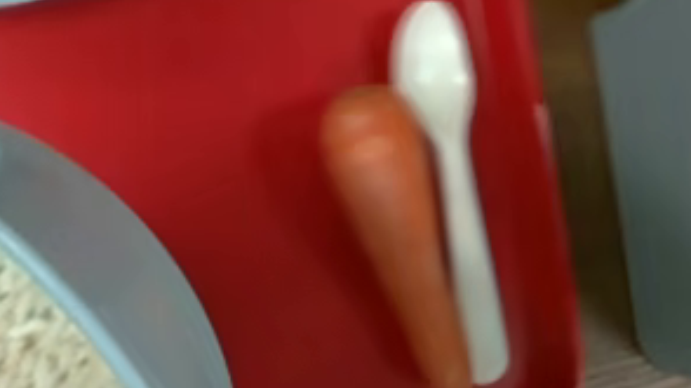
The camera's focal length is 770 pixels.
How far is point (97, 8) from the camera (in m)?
0.279
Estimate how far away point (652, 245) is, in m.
0.329
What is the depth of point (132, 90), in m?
0.284
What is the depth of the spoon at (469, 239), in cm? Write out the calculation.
True span: about 15.5 cm
Endpoints: (417, 4), (500, 376)
Apparent span = sqrt((500 - 417)^2 + (376 - 4)^2) = 381 px
Depth = focal length * true span / apparent span = 770 * 15.5 / 381 = 31.3 cm
